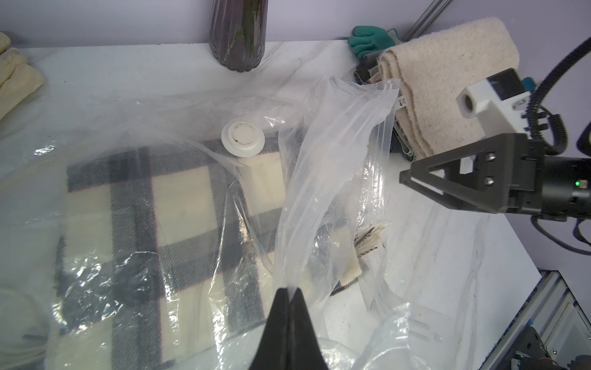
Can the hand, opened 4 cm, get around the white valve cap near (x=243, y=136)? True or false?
false
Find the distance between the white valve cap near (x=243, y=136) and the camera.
332 mm
